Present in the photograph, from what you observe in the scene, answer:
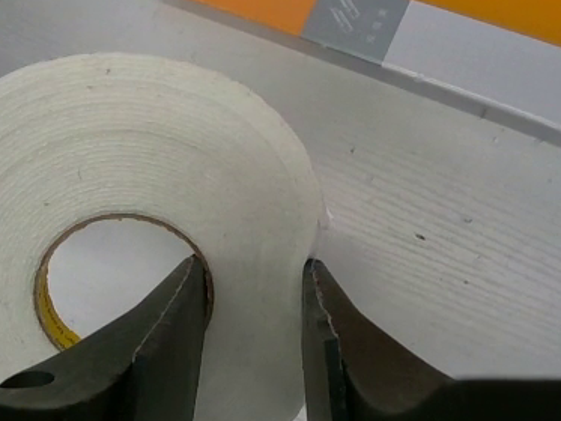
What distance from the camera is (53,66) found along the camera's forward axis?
0.12 metres

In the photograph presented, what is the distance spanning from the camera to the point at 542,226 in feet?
0.84

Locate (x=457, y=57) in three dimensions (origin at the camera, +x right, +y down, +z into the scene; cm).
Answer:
(7.9, -6.8, 26.2)

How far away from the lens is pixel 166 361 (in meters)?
0.09

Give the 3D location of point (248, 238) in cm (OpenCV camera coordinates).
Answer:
(-0.7, 0.6, 13.5)

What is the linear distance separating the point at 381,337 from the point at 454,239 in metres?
0.18

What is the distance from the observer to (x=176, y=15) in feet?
1.02

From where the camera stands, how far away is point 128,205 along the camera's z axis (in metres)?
0.13

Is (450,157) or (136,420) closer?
(136,420)

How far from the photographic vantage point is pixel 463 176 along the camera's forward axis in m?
0.27

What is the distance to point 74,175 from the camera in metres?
0.13

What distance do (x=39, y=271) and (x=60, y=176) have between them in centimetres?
2.3

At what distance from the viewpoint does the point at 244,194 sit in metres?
0.13

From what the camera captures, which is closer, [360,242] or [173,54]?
[360,242]

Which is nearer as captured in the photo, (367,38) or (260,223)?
(260,223)

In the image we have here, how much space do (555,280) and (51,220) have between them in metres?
0.21

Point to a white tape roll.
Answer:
(100, 230)
